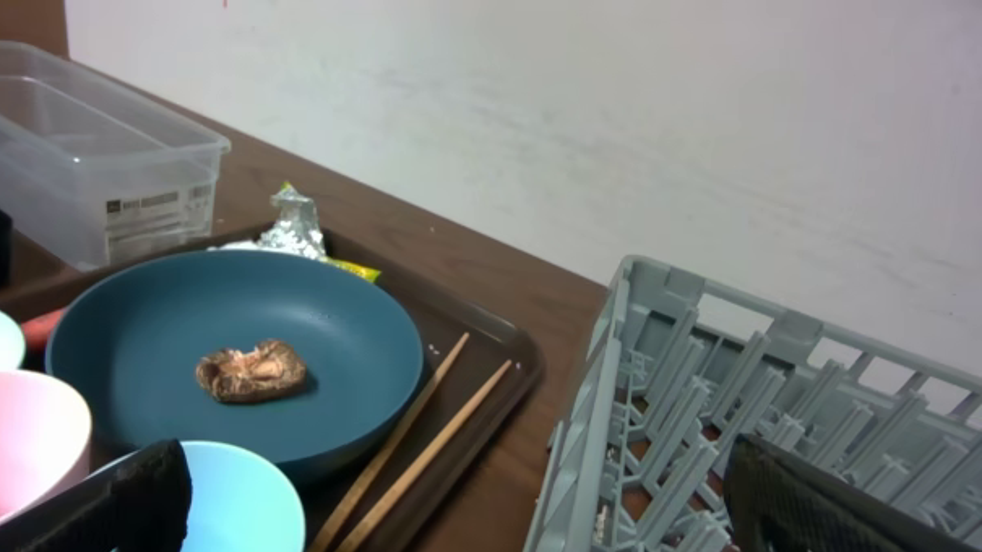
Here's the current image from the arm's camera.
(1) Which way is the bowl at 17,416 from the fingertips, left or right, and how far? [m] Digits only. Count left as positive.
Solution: +0.167
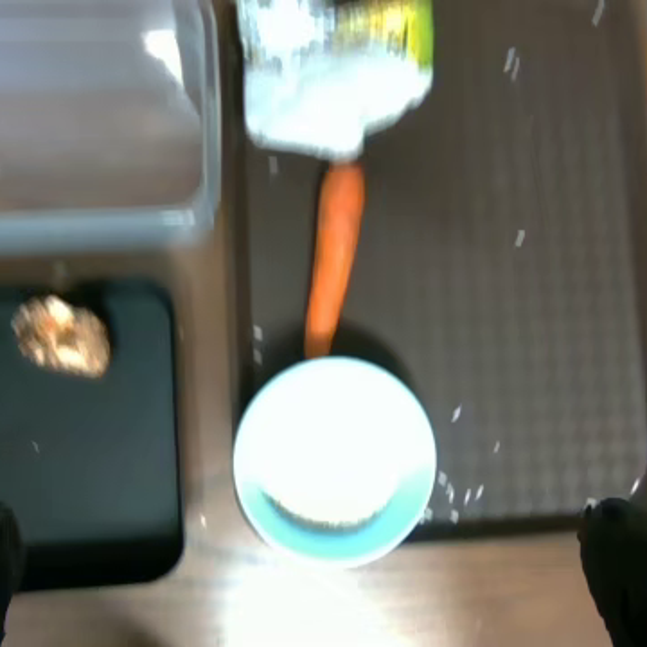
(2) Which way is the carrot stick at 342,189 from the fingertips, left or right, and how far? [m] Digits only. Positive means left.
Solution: -0.024
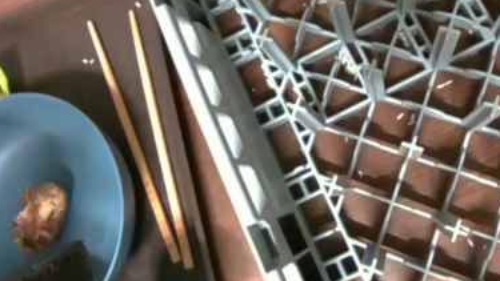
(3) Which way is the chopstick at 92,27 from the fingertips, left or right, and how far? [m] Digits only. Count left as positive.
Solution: +0.211
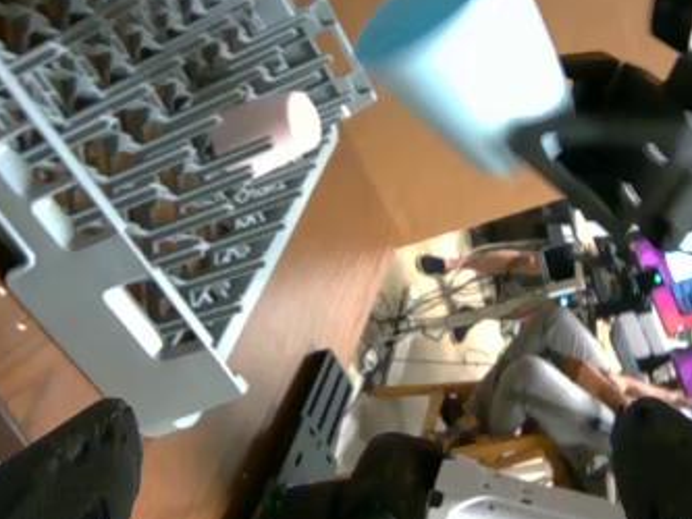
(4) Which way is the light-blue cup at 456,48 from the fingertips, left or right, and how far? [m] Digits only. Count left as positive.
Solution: -0.028
